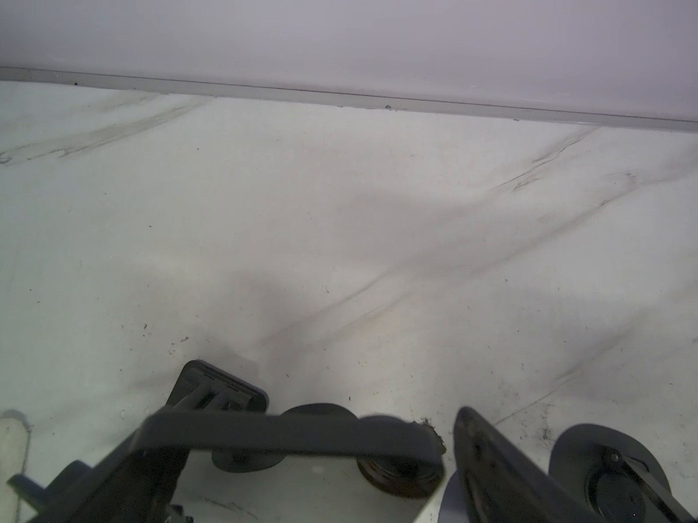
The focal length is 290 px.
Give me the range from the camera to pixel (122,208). 24.8 cm.
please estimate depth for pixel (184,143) 27.0 cm.
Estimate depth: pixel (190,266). 24.0 cm.
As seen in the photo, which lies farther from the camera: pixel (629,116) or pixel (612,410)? Pixel (629,116).
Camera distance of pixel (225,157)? 27.0 cm.
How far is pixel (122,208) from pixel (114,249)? 3.7 cm.
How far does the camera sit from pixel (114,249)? 23.8 cm.
